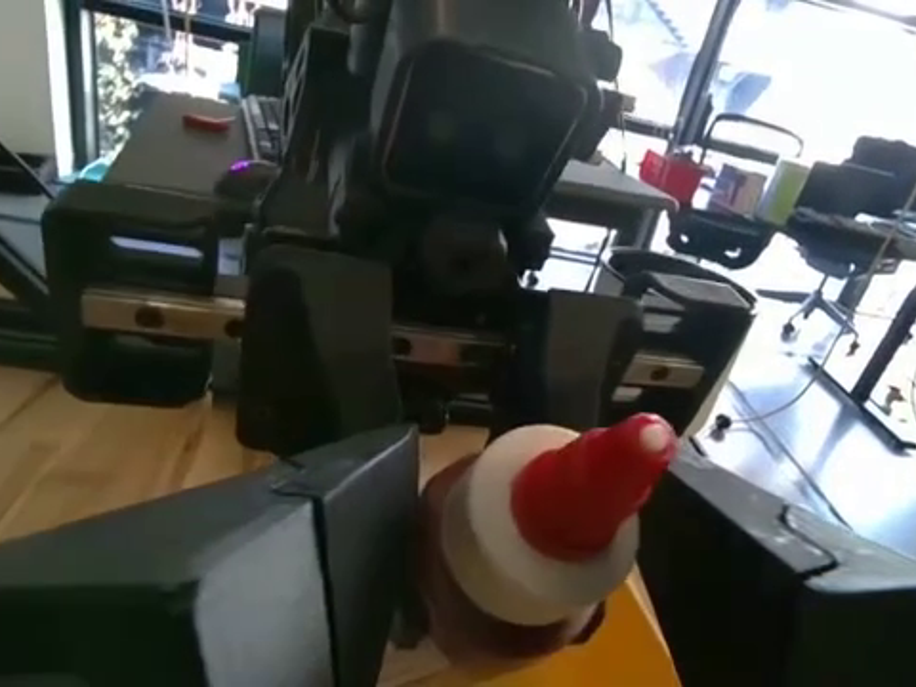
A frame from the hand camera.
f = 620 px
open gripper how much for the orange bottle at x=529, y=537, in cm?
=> Just about 3.2 cm.
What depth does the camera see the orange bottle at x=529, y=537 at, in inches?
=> 3.2 in, roughly.
